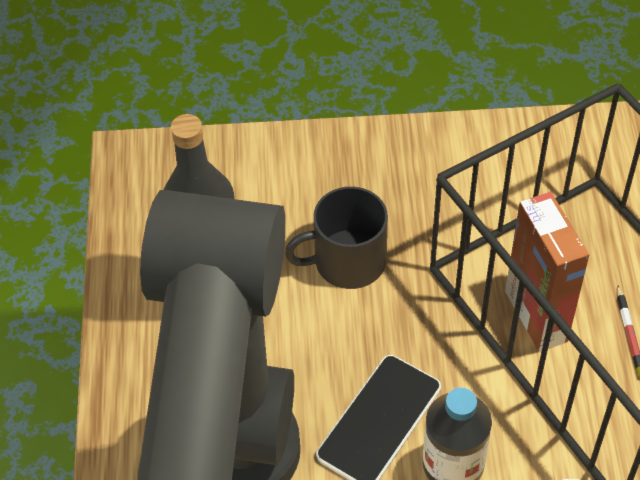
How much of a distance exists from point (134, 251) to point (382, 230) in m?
0.305

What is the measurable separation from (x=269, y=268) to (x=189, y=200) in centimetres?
8.9

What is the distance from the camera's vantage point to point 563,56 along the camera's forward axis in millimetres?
2916

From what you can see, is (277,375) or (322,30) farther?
(322,30)

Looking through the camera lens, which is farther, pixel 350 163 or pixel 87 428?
pixel 350 163

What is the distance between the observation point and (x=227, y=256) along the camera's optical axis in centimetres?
112.4

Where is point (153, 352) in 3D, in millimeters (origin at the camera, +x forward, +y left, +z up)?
(1536, 187, -126)

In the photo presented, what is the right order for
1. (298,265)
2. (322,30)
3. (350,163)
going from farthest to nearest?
1. (322,30)
2. (350,163)
3. (298,265)

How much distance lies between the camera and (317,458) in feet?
4.756

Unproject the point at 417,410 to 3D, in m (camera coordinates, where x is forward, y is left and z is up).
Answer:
(1.477, -0.105, -0.184)

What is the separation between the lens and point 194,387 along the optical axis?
107.7 cm

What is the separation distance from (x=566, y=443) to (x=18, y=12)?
196.2cm

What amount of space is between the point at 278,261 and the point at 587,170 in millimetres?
610

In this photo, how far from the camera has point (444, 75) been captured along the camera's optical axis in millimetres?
2893

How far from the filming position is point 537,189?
1580 millimetres

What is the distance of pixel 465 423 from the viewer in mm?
1344

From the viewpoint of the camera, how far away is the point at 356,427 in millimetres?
1467
